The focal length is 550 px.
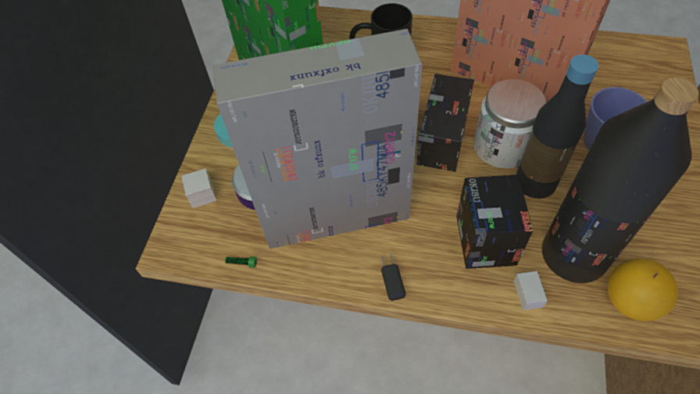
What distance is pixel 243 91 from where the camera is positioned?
20.77 inches

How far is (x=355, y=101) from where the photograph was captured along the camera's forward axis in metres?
0.559

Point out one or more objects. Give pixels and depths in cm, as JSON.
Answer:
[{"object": "plug", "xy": [393, 281], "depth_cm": 71.6}, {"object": "bottle", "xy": [557, 131], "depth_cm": 67.5}, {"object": "block", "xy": [198, 188], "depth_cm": 78.6}]

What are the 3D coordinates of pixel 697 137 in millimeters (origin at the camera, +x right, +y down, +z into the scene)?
(528, -90, 838)

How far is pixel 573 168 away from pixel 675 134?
0.320 meters

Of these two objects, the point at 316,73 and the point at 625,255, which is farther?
the point at 625,255

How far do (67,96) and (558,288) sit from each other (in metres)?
0.746

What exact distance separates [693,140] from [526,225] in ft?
1.233

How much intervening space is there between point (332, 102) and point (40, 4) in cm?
46.7

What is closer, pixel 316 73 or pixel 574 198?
pixel 316 73

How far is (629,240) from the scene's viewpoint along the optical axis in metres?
0.634

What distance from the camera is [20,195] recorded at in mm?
750

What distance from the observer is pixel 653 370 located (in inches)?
42.39

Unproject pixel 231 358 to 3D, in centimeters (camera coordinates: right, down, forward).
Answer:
(-30.0, 40.9, 139.7)

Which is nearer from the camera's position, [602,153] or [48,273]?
[602,153]

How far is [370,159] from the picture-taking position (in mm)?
646

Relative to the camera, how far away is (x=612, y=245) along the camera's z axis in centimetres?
63.0

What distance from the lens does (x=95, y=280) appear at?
0.951m
